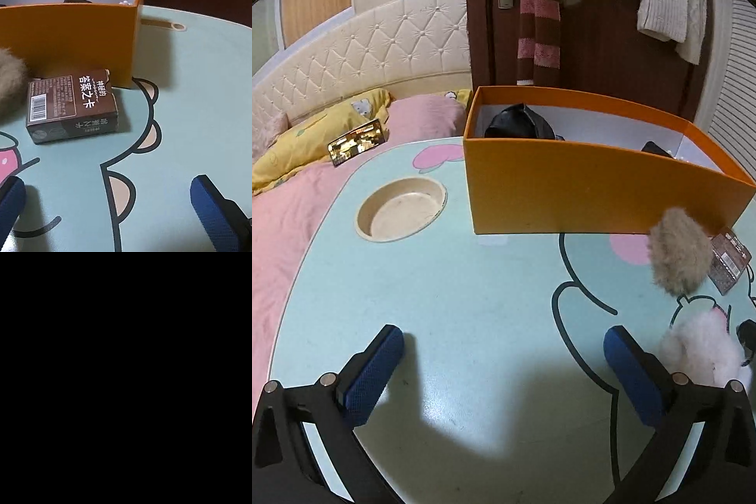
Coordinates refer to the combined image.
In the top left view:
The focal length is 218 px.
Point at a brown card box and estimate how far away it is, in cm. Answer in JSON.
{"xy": [72, 107], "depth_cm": 12.8}
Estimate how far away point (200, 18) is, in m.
0.245
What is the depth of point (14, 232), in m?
0.098
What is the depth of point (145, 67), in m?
0.179
